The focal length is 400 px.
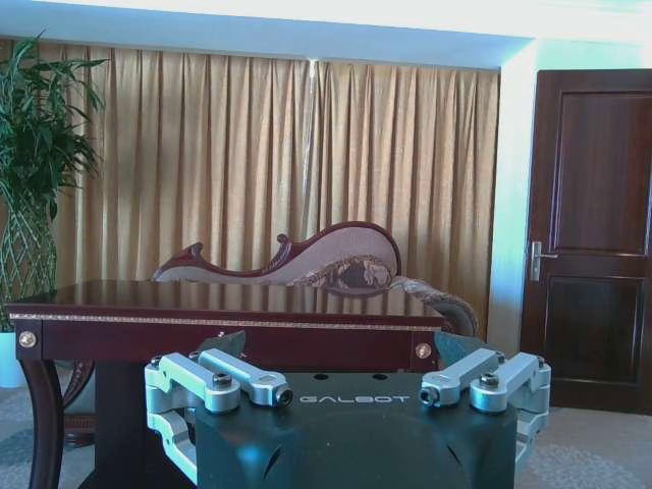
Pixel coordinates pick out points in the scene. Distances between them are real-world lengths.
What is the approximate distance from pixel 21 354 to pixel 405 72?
3.159m

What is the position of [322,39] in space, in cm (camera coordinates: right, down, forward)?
(0.5, -137.2, 261.5)

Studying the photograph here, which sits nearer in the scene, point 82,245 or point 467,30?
point 467,30

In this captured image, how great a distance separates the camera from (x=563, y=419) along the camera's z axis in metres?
2.250

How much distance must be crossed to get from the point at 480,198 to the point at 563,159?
990mm

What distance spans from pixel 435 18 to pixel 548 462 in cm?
247.0

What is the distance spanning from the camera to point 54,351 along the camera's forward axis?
3.501 ft

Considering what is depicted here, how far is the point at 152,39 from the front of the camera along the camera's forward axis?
2.710m

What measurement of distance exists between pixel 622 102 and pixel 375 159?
5.366ft

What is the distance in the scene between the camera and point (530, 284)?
7.896ft

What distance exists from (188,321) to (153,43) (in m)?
2.514

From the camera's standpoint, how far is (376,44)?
2654 millimetres

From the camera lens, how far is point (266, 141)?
3.166 meters

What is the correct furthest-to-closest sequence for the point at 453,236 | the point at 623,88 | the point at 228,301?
the point at 453,236
the point at 623,88
the point at 228,301

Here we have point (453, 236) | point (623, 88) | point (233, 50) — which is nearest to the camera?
point (623, 88)

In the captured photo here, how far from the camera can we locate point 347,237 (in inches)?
105.40

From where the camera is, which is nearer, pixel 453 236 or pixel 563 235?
pixel 563 235

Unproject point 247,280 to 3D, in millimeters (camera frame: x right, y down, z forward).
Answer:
(-490, 220, 2625)

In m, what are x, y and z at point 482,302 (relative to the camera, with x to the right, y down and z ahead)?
(1.352, 0.462, 3.344)

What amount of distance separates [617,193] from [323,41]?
6.722 ft

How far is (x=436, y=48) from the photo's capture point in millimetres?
2689

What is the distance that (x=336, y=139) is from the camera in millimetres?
3230

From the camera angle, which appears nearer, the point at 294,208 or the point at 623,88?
the point at 623,88
